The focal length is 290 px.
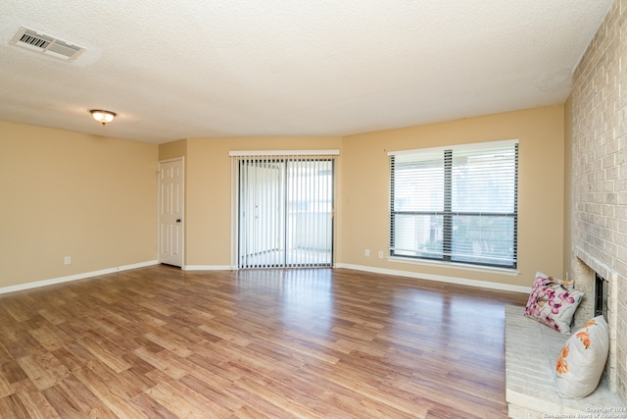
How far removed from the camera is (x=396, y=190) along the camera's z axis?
5020mm

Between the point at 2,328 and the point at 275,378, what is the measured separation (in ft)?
10.0

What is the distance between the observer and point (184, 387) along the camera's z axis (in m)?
2.04

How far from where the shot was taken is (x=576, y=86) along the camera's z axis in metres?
2.71

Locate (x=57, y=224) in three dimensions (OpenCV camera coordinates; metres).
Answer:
(-4.25, 0.24, 4.80)

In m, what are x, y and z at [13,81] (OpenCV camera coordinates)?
(-3.04, -1.29, 2.93)

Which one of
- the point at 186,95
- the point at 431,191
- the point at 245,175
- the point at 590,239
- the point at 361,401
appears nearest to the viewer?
the point at 361,401

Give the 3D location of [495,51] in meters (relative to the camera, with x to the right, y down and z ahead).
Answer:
(1.50, -1.31, 2.39)

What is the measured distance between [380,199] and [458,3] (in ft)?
11.5

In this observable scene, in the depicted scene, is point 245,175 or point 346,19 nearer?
point 346,19

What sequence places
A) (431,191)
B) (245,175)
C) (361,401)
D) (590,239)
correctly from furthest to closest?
(245,175), (431,191), (590,239), (361,401)

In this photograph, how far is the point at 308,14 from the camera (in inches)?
75.7

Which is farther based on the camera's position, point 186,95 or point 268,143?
point 268,143

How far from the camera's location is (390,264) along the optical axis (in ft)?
16.7

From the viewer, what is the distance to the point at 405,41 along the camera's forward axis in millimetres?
2232

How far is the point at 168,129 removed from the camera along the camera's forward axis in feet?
16.0

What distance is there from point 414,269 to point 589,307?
2422mm

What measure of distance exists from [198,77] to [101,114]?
6.28ft

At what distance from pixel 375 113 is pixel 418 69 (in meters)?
1.37

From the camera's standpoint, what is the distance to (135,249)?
19.3 feet

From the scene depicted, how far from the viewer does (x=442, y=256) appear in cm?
464

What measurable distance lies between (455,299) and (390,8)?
11.2 ft
